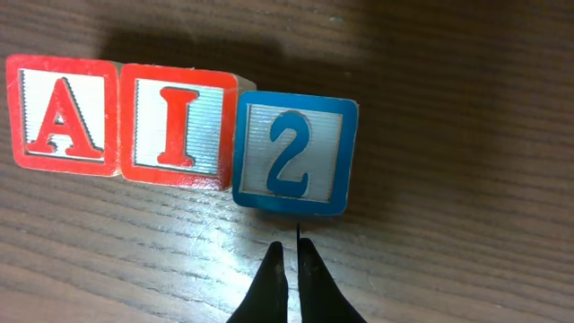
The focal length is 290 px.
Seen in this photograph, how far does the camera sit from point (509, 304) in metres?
0.11

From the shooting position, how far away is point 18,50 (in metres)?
0.10

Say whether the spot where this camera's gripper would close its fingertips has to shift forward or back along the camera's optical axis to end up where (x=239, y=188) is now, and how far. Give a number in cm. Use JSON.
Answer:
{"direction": "back", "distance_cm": 1.8}

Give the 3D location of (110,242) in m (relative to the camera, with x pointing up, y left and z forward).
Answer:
(-0.033, 0.069, 0.115)

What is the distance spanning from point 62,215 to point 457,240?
152 millimetres

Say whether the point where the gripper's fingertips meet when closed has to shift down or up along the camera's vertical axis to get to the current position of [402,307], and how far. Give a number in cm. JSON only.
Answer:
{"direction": "down", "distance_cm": 2.2}

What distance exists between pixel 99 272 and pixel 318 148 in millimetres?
107

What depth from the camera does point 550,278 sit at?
10.6 centimetres

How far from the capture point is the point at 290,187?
0.248 feet

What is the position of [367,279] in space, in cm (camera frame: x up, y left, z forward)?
(-4.6, -3.2, 11.1)

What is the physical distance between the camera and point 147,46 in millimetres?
100

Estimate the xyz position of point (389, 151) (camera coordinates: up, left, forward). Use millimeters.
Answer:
(3, -37, 101)

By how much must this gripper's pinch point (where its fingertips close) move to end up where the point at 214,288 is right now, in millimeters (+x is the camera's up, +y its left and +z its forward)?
(-16, 27, 21)

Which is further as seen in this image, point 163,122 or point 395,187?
point 395,187

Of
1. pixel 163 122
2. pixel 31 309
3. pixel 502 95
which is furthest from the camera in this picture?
pixel 31 309

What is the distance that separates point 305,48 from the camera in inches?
3.82

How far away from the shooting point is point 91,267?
0.385 ft

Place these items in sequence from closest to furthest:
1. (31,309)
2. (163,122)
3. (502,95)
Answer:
(163,122) < (502,95) < (31,309)

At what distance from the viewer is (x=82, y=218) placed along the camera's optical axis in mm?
113

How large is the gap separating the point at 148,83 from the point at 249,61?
38 mm

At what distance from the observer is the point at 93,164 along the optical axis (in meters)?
0.08

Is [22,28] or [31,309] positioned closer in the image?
[22,28]

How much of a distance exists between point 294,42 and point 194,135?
4.8 centimetres

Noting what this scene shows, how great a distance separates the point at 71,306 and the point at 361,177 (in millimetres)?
131

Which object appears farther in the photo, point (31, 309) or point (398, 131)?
point (31, 309)

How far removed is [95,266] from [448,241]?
0.453ft

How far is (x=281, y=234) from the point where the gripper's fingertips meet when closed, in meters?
0.02
